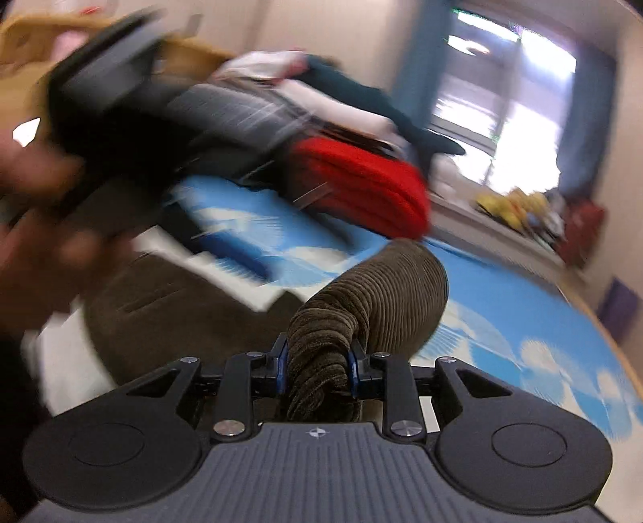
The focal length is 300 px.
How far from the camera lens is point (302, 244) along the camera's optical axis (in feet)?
2.515

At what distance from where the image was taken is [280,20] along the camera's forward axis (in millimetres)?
1381

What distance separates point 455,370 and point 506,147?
2404 millimetres

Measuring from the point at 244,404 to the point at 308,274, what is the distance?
0.569 meters

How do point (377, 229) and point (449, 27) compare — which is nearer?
point (377, 229)

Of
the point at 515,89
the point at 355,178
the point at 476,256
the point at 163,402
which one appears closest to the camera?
the point at 163,402

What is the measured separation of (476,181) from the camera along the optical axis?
2.036 m

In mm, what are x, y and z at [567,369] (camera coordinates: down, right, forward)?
(241, 610, 527)

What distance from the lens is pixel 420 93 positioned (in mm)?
1741

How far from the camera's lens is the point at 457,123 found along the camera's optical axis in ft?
6.365

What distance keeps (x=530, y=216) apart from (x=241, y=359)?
5.674ft

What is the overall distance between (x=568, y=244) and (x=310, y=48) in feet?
5.844

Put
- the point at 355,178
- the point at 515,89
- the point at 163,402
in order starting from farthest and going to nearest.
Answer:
1. the point at 515,89
2. the point at 355,178
3. the point at 163,402

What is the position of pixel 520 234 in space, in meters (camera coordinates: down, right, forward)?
(-0.194, 1.075, 1.355)

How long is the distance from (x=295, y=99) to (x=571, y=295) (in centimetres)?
153.2

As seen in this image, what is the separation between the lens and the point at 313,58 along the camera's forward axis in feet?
3.634

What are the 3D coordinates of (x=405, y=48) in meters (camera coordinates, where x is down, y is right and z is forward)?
(-1.491, 0.574, 1.562)

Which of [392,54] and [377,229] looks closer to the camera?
[377,229]

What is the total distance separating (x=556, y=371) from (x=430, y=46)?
7.122 ft

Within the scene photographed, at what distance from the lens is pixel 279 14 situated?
1.366m

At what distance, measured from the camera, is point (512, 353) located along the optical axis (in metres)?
0.547

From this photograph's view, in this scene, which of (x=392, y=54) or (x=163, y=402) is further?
(x=392, y=54)

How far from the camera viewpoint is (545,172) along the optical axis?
170.4 cm
